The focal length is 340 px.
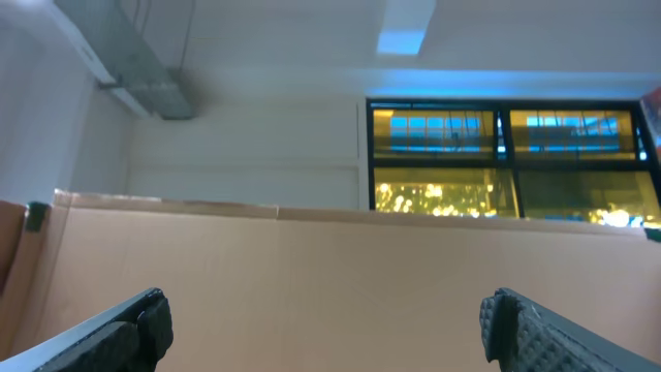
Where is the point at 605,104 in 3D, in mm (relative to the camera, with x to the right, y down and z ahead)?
(2032, -607, 2457)

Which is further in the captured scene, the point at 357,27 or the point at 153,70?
the point at 357,27

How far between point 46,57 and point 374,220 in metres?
2.591

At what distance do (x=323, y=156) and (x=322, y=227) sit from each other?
168.6 cm

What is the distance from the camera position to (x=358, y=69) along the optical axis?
2.309m

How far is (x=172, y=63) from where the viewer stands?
7.621 ft

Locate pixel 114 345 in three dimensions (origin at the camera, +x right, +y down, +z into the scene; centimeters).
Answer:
(-4.7, 3.5, 7.2)

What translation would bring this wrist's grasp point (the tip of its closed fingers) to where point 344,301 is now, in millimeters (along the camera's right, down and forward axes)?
(30, 224, 659)

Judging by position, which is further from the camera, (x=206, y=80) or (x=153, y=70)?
(x=206, y=80)

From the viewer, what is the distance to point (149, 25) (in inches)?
93.42

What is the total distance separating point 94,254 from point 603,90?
3.019m

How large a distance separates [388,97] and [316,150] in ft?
2.276

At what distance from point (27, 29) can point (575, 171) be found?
12.300 feet

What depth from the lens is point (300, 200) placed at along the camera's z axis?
2.360 metres

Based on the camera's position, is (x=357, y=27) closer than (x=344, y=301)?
No

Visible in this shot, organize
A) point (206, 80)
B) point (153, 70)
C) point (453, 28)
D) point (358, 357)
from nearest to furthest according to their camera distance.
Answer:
point (358, 357), point (153, 70), point (453, 28), point (206, 80)

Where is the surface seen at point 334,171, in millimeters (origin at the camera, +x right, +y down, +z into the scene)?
(18, -114, 2425)

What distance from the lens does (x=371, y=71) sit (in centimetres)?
231.5

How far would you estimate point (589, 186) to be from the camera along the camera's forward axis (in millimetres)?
2347

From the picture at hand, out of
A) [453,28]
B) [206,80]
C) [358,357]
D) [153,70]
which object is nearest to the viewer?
[358,357]

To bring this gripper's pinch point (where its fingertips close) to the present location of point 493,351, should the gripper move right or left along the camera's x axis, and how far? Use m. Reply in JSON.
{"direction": "right", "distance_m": 0.047}

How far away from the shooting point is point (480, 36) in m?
2.260

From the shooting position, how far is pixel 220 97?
2599 mm

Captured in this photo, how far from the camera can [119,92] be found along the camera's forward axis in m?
2.281

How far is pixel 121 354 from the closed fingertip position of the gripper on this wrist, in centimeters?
5.2

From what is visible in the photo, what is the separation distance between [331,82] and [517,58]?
4.168 feet

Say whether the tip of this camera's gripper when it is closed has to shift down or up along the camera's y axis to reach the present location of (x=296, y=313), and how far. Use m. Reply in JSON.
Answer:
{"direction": "down", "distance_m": 0.247}
